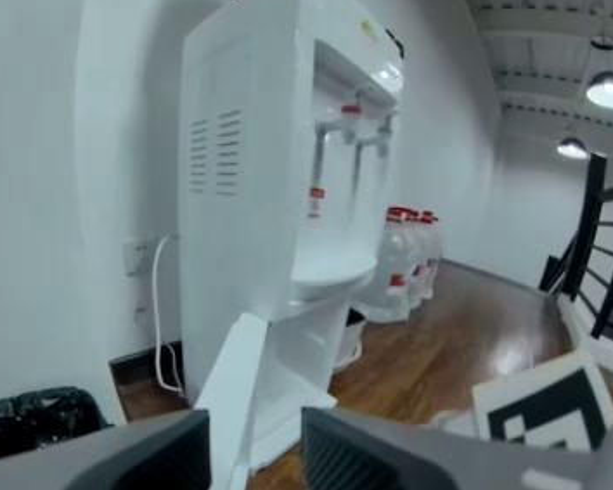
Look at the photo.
depth of pixel [106, 229]
(in millimeters) Digits only.

466

How far does the camera sit from pixel [12, 243] in millimeters? Digits only.

190

Would you say pixel [269, 412] sits under 380 millimeters away from the camera? Return a boolean.

False

How far away from the viewer does pixel [170, 52] sit in millimeters? Digits only.

488

depth check: pixel [179, 315] beyond pixel [194, 317]? Return a boolean.

True

Need depth of pixel [120, 85] from the camera. (in millimeters) Digits only.

428

Please estimate how far pixel [269, 412] lies from pixel [120, 85]. (in millimeters) Digits only.

803

